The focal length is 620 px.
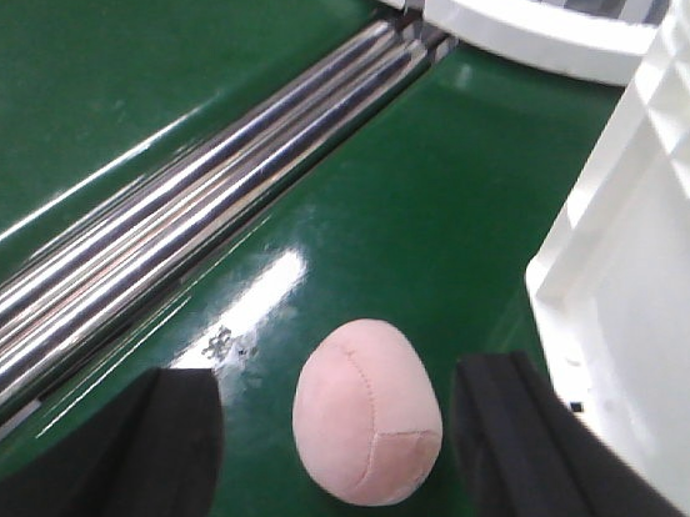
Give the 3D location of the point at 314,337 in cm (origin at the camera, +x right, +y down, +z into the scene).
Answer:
(-1.9, 5.0, 39.0)

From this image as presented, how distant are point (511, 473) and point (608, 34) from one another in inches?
19.73

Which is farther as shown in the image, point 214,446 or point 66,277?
point 66,277

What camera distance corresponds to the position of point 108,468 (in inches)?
3.60

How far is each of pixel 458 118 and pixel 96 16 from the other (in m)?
0.349

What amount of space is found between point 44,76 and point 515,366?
1.770 ft

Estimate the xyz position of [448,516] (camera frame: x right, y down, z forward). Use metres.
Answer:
(0.054, 0.135, 0.332)

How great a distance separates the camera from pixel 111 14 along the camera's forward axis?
0.575m

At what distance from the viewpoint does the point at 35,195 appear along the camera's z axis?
0.461 meters

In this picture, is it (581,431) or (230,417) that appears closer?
(581,431)

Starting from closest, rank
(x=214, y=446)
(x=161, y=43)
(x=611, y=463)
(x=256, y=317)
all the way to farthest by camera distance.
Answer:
(x=611, y=463), (x=214, y=446), (x=256, y=317), (x=161, y=43)

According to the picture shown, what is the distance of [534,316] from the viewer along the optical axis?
0.404 meters

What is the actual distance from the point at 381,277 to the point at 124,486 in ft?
1.087

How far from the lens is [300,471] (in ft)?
1.130

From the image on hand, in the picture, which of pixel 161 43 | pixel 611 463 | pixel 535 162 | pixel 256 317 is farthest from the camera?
pixel 161 43

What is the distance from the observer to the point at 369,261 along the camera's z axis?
425 millimetres

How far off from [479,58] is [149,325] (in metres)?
0.358

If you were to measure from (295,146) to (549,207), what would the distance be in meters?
0.198

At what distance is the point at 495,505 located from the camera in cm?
8.6

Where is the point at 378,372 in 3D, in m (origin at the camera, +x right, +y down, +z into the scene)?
(0.016, 0.055, 0.300)

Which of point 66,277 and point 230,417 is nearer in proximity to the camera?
point 230,417

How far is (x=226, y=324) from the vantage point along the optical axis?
0.398 m

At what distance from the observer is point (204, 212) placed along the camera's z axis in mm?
456
